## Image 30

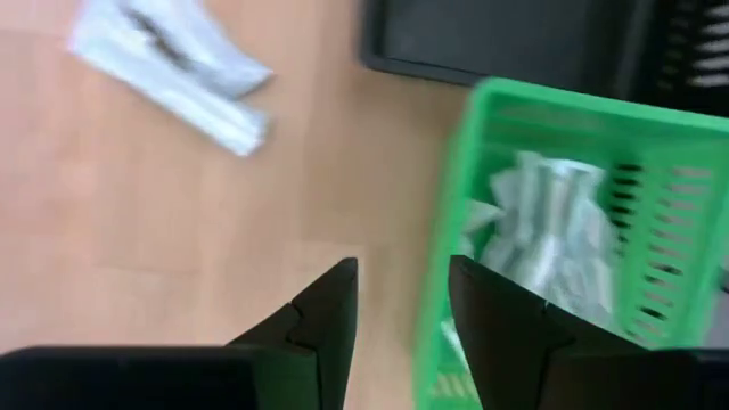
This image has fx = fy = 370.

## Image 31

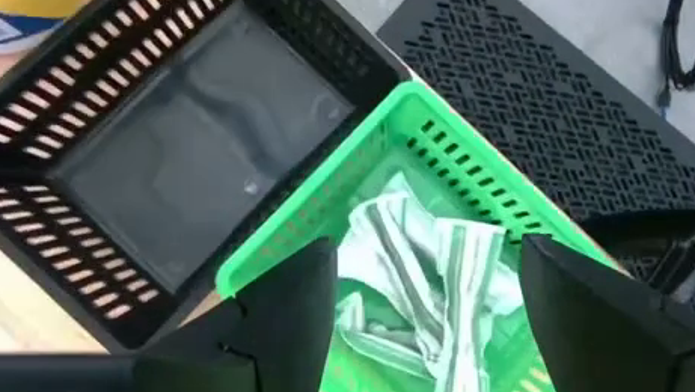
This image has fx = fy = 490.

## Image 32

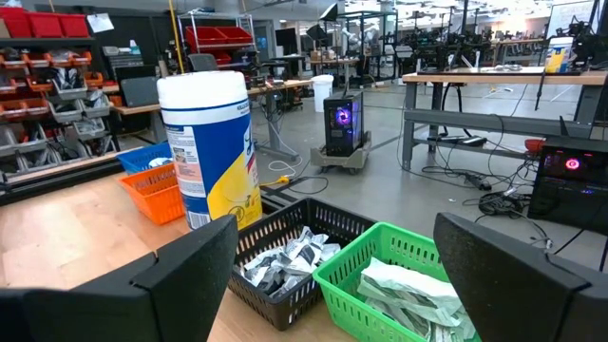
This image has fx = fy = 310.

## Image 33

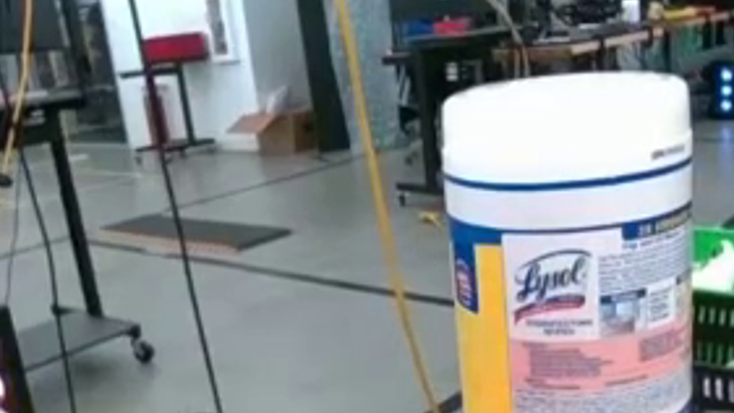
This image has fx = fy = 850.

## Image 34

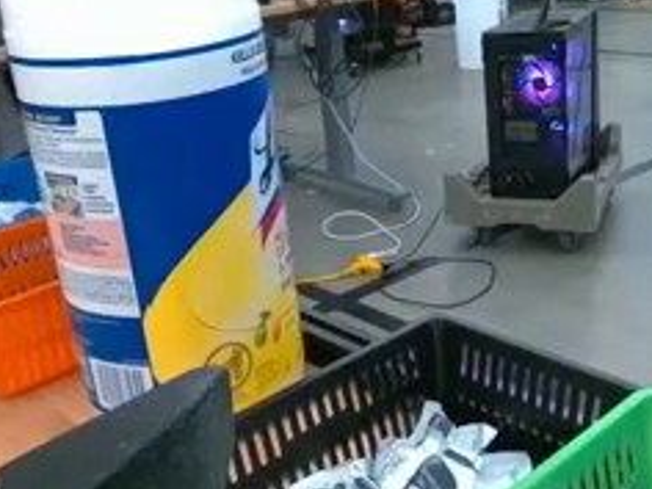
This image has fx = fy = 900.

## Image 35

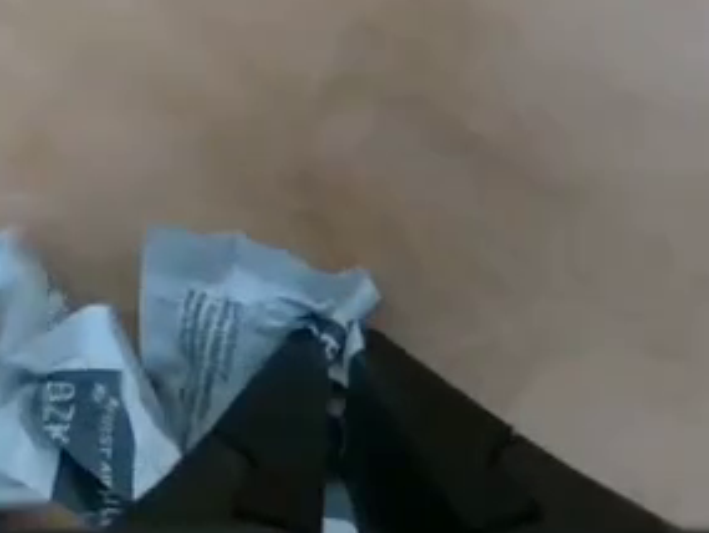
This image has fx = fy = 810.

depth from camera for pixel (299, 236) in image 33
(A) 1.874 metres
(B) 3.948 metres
(B) 3.948 metres
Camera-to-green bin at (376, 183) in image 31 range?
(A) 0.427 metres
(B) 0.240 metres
(B) 0.240 metres
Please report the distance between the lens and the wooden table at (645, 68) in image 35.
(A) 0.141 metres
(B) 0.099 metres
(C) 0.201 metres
(B) 0.099 metres
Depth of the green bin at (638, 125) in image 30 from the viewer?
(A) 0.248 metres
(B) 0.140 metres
(B) 0.140 metres
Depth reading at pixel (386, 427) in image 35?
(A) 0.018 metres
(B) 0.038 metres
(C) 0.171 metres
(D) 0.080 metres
(D) 0.080 metres
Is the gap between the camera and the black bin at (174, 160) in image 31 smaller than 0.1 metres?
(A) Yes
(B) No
(B) No
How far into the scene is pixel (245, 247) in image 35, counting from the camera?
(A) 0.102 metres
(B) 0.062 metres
(A) 0.102 metres
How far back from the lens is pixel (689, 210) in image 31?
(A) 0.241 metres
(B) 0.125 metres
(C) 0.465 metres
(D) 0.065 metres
(A) 0.241 metres
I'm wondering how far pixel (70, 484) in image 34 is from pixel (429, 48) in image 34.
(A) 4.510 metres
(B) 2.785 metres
(A) 4.510 metres
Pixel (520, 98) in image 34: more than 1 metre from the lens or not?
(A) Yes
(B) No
(A) Yes
